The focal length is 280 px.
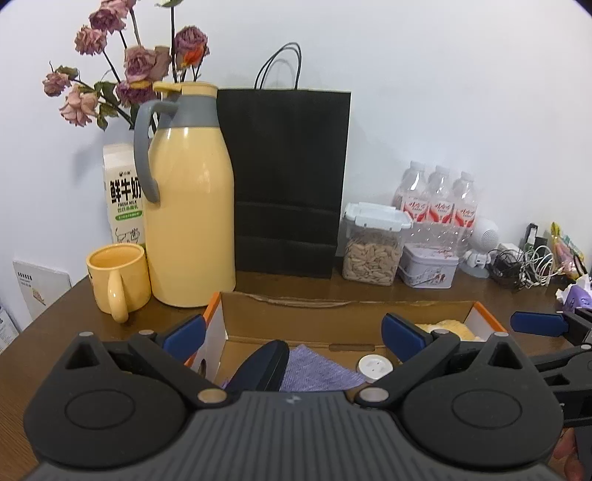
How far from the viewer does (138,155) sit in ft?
0.867

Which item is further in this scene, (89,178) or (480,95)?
(89,178)

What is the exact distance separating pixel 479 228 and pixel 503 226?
0.434ft

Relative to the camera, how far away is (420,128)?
1.639 ft

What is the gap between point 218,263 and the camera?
0.383m

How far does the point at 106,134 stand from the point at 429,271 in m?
0.790

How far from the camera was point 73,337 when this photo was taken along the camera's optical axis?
0.268 metres

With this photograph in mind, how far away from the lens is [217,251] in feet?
1.231

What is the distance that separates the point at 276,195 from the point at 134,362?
404 millimetres

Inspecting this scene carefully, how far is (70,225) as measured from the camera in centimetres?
61.7

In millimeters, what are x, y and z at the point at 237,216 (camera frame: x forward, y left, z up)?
(477, 99, 54)

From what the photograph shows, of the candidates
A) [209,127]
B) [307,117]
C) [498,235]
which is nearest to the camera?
[209,127]

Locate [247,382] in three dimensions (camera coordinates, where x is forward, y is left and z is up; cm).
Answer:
(18.9, 3.5, -10.2)

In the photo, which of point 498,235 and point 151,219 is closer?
point 151,219

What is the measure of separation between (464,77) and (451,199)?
29.1 cm

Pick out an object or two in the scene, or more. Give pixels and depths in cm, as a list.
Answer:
- black paper bag [289,178]: 44.9 cm
- yellow mug [118,283]: 29.5 cm
- white round cap [374,368]: 27.6 cm
- yellow thermos jug [187,200]: 32.6 cm
- milk carton [124,192]: 40.3 cm
- open cardboard box [289,318]: 30.7 cm

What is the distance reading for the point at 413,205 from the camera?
51.3cm

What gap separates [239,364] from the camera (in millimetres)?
284
